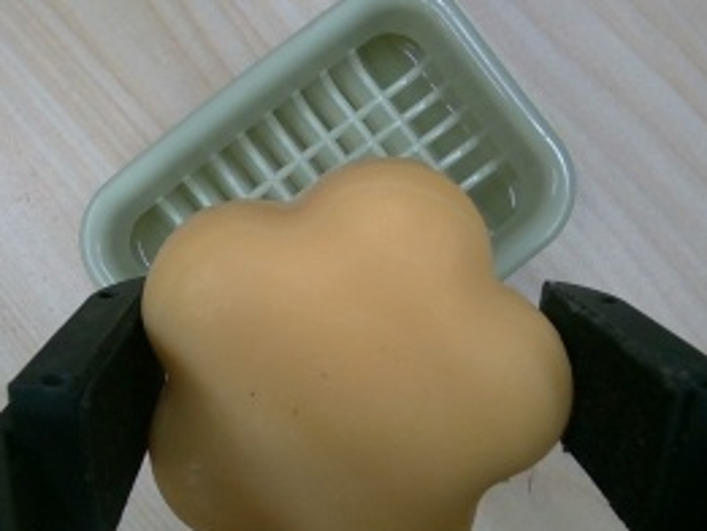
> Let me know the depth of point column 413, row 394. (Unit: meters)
It's about 0.076 meters away.
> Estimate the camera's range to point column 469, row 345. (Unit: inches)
Looks like 3.1 inches.
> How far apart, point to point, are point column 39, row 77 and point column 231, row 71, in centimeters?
My estimate is 6.4 centimeters.
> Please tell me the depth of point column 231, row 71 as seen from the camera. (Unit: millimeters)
Its depth is about 189 millimeters.
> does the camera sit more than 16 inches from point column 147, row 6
no
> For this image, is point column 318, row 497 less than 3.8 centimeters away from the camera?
no
